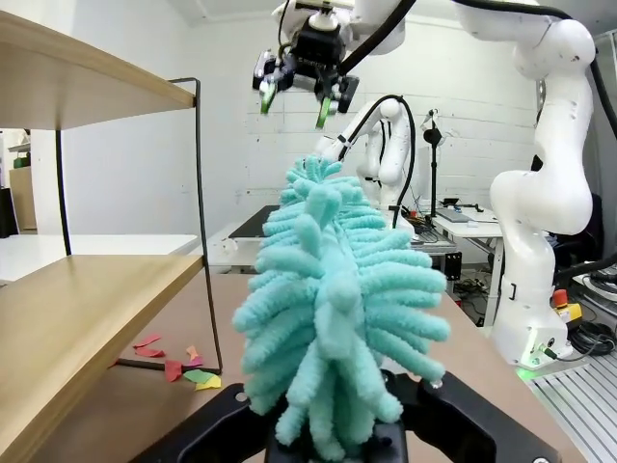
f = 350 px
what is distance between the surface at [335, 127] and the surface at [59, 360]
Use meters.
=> ~3.02 meters
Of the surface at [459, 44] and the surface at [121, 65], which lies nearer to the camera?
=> the surface at [121, 65]
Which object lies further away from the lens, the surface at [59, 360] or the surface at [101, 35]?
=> the surface at [101, 35]
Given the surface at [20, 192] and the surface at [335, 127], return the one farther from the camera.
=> the surface at [335, 127]
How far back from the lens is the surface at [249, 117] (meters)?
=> ~2.91 meters
